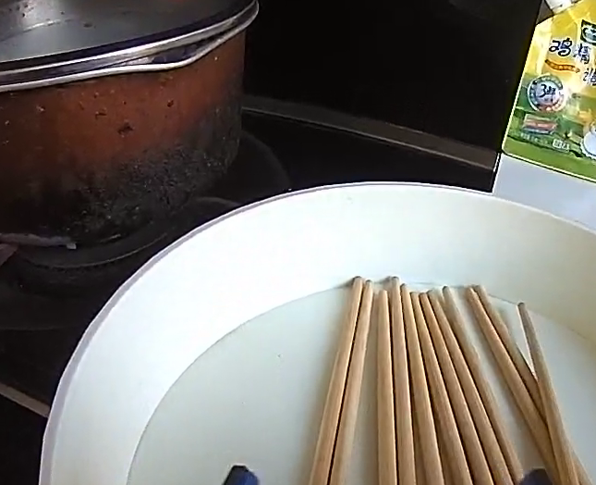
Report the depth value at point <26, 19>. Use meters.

0.224 m

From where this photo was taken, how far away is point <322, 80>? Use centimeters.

51.4 cm

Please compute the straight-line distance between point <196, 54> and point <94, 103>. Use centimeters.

4.7 cm

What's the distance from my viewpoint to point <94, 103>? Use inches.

8.7 in

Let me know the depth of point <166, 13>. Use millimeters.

233 mm

